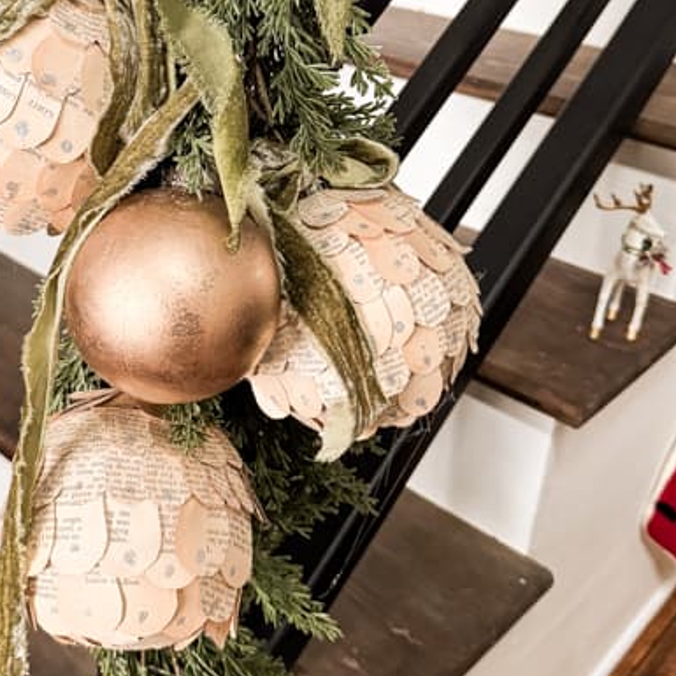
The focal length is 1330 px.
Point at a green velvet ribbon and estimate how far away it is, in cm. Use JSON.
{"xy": [32, 436], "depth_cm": 68.1}
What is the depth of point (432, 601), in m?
1.210
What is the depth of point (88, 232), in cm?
64.7
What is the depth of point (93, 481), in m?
0.702
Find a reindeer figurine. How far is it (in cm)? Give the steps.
Position in the image: (632, 264)
Edges: (627, 339), (648, 185)
Apparent size = sqrt((648 - 627)**2 + (339 - 185)**2) = 155 px
Physical size ~ 15.8 cm
Distance from the camera = focal length * physical size / apparent size = 1330 * 15.8 / 155 = 135.6 cm
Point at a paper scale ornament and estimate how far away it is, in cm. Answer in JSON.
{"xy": [14, 104], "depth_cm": 64.3}
